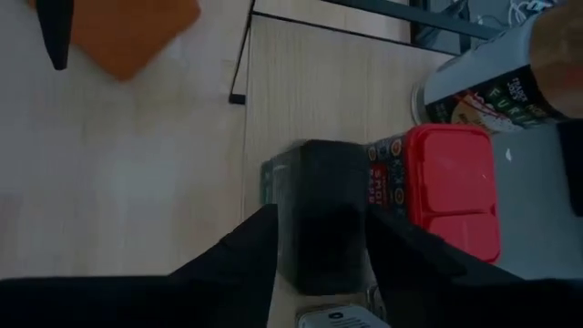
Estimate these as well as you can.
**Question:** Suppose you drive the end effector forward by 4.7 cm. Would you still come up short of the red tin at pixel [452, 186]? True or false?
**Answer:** false

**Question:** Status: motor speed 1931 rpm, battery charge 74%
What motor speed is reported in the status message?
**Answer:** 1931 rpm

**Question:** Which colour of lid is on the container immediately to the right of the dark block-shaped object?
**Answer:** A red lid

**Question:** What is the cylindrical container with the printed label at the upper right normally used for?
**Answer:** Storing food or seasoning

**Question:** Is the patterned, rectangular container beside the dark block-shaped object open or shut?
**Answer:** The container is shut.

